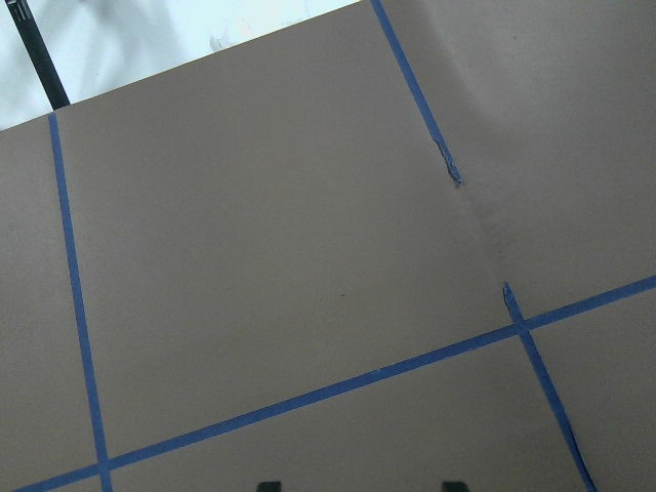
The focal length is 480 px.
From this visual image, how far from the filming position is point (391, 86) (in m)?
0.512

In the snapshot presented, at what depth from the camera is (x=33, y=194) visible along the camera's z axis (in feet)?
1.745

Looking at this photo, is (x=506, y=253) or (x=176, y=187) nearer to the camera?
(x=506, y=253)

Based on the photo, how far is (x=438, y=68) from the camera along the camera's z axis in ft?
1.676

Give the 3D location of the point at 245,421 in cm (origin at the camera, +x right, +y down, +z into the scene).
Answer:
(-7.6, 15.8, 43.5)

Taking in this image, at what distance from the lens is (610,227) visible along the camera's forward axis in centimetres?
44.1

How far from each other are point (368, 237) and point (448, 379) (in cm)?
15.1

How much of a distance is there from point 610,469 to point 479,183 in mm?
270

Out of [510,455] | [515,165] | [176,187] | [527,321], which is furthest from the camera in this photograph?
[176,187]

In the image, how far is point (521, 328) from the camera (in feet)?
1.397

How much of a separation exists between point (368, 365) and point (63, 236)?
35.2cm

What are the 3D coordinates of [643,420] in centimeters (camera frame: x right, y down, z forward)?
(26.0, 14.2, 39.2)

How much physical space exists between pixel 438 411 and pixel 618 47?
41.3cm

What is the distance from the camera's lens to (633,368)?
405mm

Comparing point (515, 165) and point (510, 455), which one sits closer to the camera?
point (510, 455)

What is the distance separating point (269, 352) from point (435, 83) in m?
0.326

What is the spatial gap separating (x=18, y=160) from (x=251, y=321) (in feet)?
1.122

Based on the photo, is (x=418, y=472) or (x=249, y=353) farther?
(x=249, y=353)

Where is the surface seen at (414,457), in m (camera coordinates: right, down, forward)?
(0.074, 0.179, 0.407)

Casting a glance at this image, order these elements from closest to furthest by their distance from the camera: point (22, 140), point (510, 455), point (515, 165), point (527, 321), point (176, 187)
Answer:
point (510, 455) → point (527, 321) → point (515, 165) → point (176, 187) → point (22, 140)

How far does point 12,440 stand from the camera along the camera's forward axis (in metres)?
0.456

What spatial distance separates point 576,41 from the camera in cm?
49.9

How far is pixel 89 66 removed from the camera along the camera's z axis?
690 millimetres
